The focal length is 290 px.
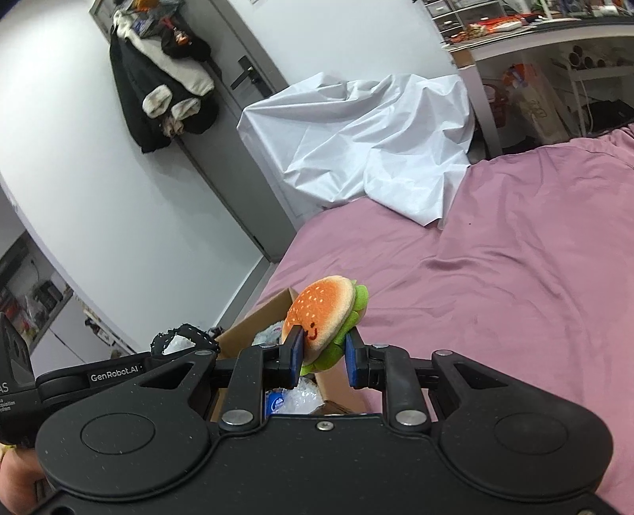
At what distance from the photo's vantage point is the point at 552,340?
8.21 inches

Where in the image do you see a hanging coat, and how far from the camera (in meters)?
[167, 79], 0.921 meters

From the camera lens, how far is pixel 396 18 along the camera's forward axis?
69.0 cm

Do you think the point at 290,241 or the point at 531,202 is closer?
the point at 531,202

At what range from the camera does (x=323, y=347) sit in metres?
0.128

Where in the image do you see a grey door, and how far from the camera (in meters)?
(221, 148), 1.355 meters

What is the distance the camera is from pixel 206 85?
1019 mm

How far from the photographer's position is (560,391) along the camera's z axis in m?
0.171

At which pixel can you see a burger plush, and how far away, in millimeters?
(323, 313), 135 millimeters

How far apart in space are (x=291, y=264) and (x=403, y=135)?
40.6cm

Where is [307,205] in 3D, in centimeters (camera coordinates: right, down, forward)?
(-5.6, -17.3, 90.6)

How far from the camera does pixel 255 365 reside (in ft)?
0.266

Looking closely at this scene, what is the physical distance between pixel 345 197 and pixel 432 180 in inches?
8.53

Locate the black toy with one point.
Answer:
(186, 337)

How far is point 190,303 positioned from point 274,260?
0.609 meters

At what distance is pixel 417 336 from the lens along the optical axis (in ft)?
1.052

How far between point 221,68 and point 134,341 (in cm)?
128.7

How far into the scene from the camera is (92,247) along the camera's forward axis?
1.006 meters

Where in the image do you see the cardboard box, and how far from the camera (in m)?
(258, 321), 0.391 m

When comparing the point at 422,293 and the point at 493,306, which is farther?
the point at 422,293

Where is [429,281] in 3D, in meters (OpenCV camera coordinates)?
(0.138, 0.027, 0.374)

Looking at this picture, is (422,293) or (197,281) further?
(197,281)
